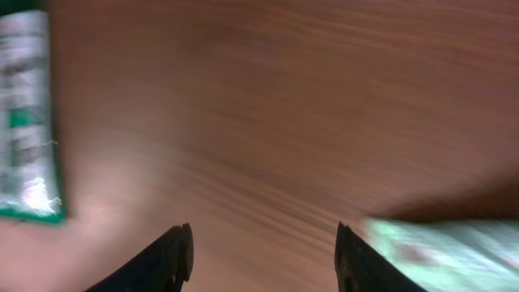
1. how far ahead along the gripper direction is the green glove package near (29,178)
8.1 in in the pointing direction.
2. how much left or right till im lined up with the green glove package near (29,178)
11.3 in to the left.
